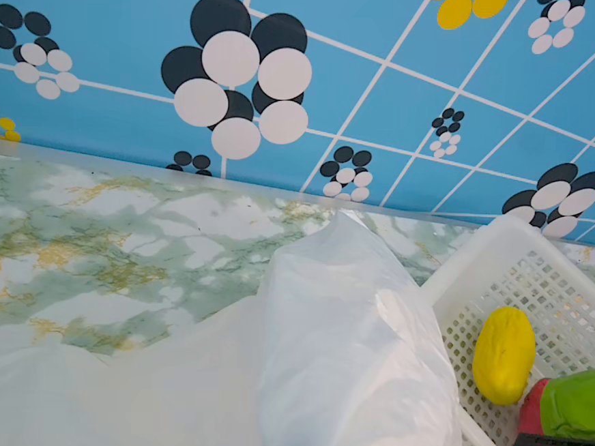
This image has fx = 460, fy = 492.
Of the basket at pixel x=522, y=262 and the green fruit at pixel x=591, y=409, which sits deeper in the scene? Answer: The basket, by depth.
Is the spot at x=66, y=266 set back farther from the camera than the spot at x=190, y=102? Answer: no
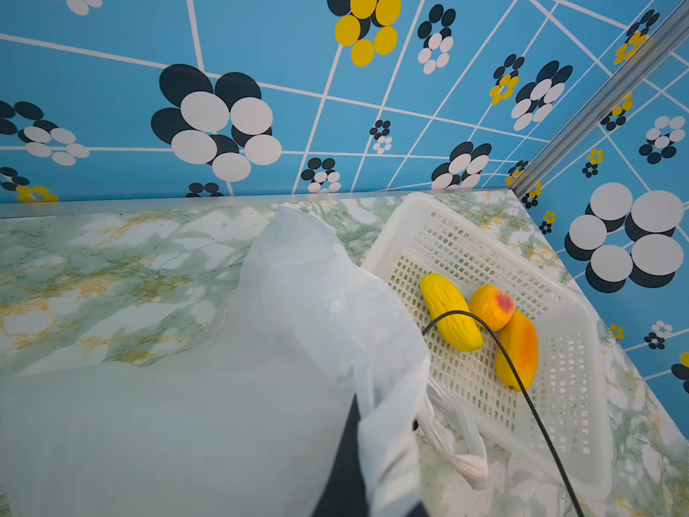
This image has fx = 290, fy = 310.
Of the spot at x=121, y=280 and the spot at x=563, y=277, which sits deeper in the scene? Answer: The spot at x=563, y=277, by depth.
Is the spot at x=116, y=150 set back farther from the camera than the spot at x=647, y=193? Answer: no
